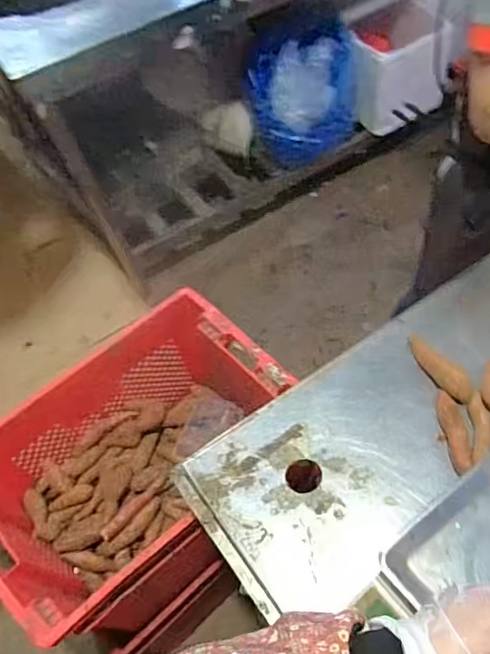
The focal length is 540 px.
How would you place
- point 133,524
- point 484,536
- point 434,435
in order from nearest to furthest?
point 484,536 → point 434,435 → point 133,524

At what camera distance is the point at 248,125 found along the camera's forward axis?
79.45 inches

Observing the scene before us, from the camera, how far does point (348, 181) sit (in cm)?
208.5

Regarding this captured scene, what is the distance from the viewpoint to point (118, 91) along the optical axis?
1.827 m

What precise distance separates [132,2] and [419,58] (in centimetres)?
94.1

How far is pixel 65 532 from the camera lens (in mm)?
1152

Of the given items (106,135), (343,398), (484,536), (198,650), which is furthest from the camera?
(106,135)

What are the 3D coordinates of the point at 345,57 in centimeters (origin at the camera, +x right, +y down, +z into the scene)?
(33.3, -81.4, 187.3)

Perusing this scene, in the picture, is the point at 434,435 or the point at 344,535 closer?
the point at 344,535

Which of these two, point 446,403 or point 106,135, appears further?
point 106,135

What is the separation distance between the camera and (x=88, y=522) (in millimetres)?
1160

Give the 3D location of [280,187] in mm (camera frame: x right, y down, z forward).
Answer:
(146, -478, 2107)

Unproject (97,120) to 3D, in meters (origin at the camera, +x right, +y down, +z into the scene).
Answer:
(-0.407, -0.567, 1.805)

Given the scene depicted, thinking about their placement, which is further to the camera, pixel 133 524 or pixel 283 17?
pixel 283 17

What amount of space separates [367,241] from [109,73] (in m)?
0.957

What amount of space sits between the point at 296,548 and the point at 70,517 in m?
0.683

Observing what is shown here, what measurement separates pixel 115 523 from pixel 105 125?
3.984ft

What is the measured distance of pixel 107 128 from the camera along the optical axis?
6.037ft

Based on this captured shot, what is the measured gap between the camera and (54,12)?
1651 millimetres

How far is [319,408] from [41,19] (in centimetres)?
135.7

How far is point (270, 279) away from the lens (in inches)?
78.39

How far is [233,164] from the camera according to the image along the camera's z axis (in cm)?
207.5

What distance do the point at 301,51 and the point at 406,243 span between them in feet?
2.222
